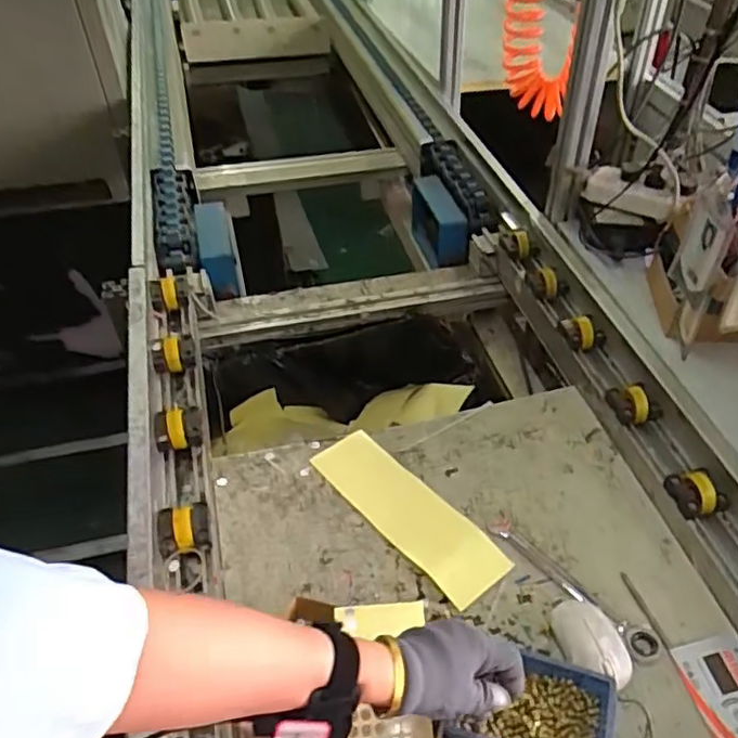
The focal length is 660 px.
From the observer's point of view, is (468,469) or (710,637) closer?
(710,637)

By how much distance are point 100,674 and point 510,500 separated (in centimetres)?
53.8

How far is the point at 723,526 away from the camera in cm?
68.3

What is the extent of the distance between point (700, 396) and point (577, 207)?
357 mm

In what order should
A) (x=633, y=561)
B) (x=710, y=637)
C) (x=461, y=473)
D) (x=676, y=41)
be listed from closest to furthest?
(x=710, y=637) < (x=633, y=561) < (x=461, y=473) < (x=676, y=41)

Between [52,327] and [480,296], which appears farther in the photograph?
[52,327]

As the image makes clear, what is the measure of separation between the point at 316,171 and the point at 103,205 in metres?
0.42

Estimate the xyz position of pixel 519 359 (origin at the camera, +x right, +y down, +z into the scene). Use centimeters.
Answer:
(24.1, -1.4, 103.2)

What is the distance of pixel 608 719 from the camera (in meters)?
0.54

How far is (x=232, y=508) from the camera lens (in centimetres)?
75.9

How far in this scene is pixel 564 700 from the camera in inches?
22.12

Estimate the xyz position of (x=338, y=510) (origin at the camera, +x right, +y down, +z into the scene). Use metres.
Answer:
(-0.034, 0.167, 0.759)

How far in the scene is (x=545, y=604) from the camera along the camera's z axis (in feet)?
2.17

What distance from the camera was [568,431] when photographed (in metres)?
0.82

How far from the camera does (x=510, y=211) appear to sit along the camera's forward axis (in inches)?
43.44

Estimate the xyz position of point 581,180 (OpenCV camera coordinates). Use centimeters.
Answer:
(32.0, -28.0, 98.6)

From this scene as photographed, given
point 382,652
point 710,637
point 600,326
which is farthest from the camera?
point 600,326

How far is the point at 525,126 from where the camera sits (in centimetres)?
137.3

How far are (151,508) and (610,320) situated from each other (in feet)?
2.12

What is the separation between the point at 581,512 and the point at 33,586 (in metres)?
0.60

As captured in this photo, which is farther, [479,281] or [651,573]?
[479,281]

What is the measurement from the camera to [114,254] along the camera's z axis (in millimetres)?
1380

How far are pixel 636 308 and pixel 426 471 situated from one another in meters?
0.42
